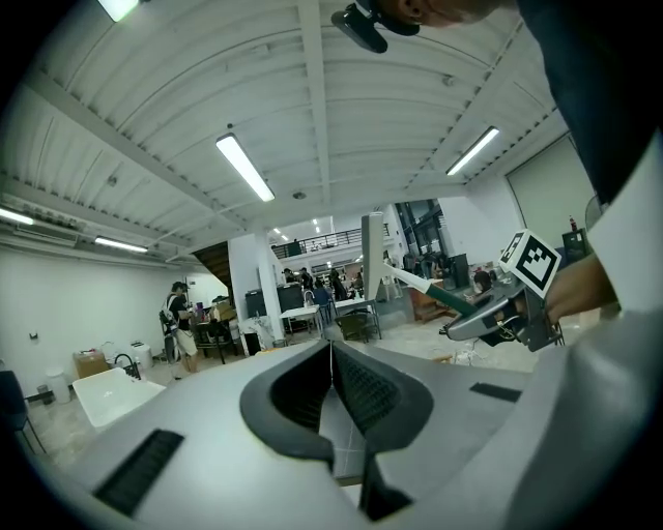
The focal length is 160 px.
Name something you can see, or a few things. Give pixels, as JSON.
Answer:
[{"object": "squeegee", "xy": [430, 291]}]

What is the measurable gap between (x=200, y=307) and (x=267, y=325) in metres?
2.182

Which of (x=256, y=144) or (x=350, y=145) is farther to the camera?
(x=350, y=145)

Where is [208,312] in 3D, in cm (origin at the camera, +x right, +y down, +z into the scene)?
(-297.1, 112.9, 315.3)

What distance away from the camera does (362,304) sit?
2.801m

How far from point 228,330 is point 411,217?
634.3 centimetres

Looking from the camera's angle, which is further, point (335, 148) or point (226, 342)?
point (226, 342)

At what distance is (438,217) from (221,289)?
27.794 feet

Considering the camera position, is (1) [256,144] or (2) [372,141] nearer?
(1) [256,144]

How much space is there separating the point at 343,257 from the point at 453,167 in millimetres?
3511

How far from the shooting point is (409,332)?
2.586 m

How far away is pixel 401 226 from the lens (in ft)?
16.572

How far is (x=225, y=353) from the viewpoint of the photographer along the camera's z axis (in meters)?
2.964

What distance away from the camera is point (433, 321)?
271.7cm

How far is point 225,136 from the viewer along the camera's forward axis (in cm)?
97.6

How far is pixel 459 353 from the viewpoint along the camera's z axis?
1.495 m

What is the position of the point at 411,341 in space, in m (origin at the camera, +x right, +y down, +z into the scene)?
(1.321, 1.245, 2.272)

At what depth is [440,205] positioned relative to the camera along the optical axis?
458.3 cm
